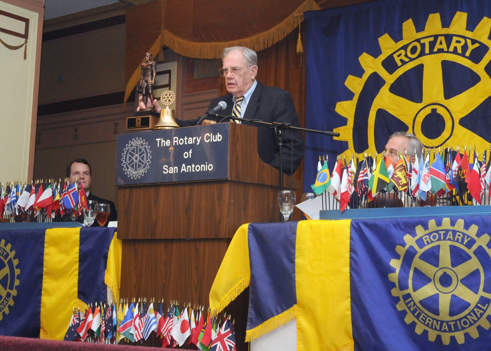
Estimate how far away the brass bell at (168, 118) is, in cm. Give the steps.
Edge pixels: (154, 126), (179, 126)
Physical span parallel to the image plane: about 11.4 cm
Span in the image = 179 - 154 = 25 px
Focal length: about 1170 px
Depth = focal length * physical span / span in the image = 1170 * 11.4 / 25 = 533.5 cm
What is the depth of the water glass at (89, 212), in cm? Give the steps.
Edge pixels: (91, 200), (88, 226)
Physical span parallel to the image plane: about 14.1 cm
Span in the image = sqrt((91 - 88)^2 + (226 - 200)^2) = 26 px
Depth = focal length * physical span / span in the image = 1170 * 14.1 / 26 = 634.5 cm
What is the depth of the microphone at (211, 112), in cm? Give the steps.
Edge pixels: (196, 124), (227, 104)
Physical span parallel to the image plane: about 16.4 cm
Span in the image = sqrt((227 - 196)^2 + (124 - 104)^2) = 37 px
Depth = focal length * physical span / span in the image = 1170 * 16.4 / 37 = 518.6 cm
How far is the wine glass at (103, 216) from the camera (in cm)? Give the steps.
Edge pixels: (103, 203), (102, 226)
Physical span parallel to the image plane: about 12.4 cm
Span in the image = sqrt((103 - 102)^2 + (226 - 203)^2) = 23 px
Depth = focal length * physical span / span in the image = 1170 * 12.4 / 23 = 630.8 cm
